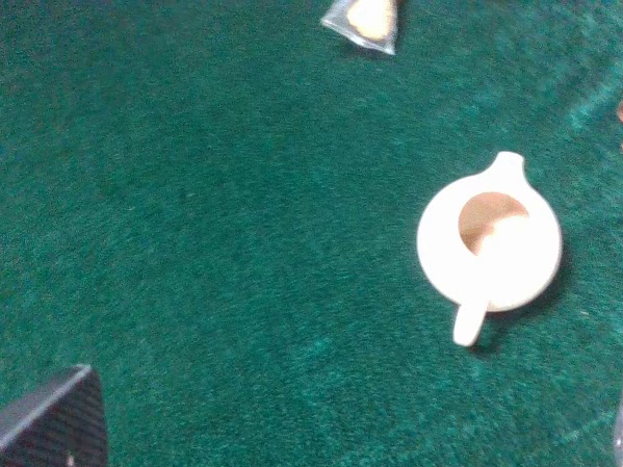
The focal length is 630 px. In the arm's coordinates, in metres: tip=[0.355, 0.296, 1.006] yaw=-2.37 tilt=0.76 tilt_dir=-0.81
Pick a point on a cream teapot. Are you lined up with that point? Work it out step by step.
Cream teapot: at (489, 247)
Where the gripper would land if lowered vertically: (341, 461)
Error right in the picture ~ 0.103 m
Error up in the picture ~ 0.139 m
Picture right, in the arm's axes = (cos(yaw), sin(yaw)) = (cos(-2.37), sin(-2.37)) = (-0.717, -0.697)
Picture up, in the arm's axes = (-sin(yaw), cos(yaw)) = (0.697, -0.717)
Move = error right * picture right + error up * picture up = 0.103 * (-0.717, -0.697) + 0.139 * (0.697, -0.717) = (0.023, -0.171) m
Target = tip + move = (0.355, 0.296) + (0.023, -0.171) = (0.378, 0.125) m
Distance to move = sqrt(0.023**2 + (-0.171)**2) = 0.173 m
Lined up (within 0.02 m)? 0.173 >= 0.02, so no
